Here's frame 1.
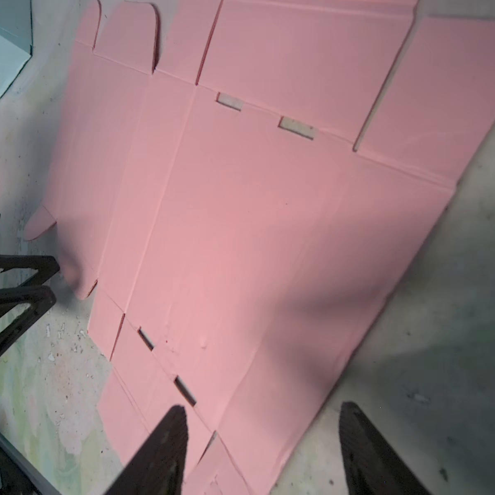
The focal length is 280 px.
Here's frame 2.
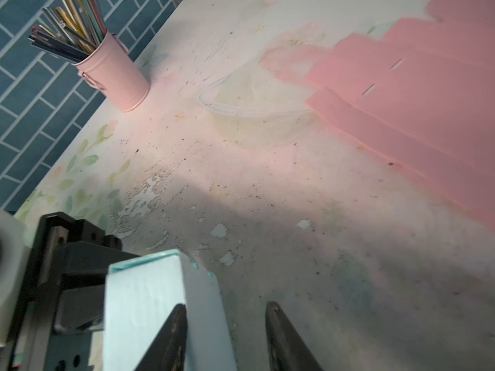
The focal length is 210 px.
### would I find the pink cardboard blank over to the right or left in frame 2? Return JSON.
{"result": "right"}

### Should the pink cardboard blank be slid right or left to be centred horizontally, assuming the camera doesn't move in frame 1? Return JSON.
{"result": "left"}

